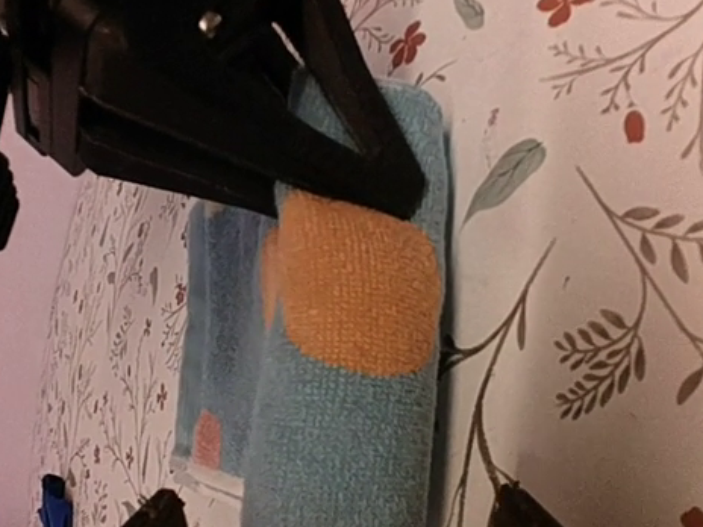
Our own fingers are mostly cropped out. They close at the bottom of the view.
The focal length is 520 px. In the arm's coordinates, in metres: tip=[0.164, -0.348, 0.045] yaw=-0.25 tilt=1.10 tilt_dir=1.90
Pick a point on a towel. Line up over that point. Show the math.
Towel: pixel (311, 353)
Spot straight below the gripper: (341, 517)
Gap right in the image ≈ -0.001 m
Gap up in the image ≈ 0.033 m
Image right, in the arm's axes = (cos(yaw), sin(yaw)) = (cos(-0.25), sin(-0.25)) = (0.969, -0.247)
Image up, in the arm's axes = (-sin(yaw), cos(yaw)) = (0.247, 0.969)
Move = gap right · image right + gap up · image up = -0.001 · (0.969, -0.247) + 0.033 · (0.247, 0.969) = (0.007, 0.032) m
Target = tip + move = (0.164, -0.348) + (0.007, 0.032) = (0.171, -0.316) m
Distance to move = √(0.007² + 0.032²) = 0.033 m
Lined up before the move (within 0.02 m)? 0.033 ≥ 0.02, so no
